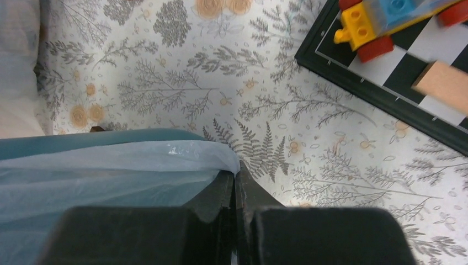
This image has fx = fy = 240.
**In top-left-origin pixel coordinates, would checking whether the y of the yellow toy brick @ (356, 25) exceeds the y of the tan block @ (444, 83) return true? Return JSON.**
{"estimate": "no"}

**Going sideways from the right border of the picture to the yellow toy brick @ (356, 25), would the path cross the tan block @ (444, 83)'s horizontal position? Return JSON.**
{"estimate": "yes"}

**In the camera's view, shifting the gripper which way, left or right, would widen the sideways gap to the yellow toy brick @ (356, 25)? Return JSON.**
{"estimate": "left"}

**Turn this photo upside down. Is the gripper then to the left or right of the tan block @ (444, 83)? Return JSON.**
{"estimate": "right"}

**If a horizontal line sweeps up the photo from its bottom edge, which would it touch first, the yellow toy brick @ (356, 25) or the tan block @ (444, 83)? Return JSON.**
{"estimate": "the tan block"}

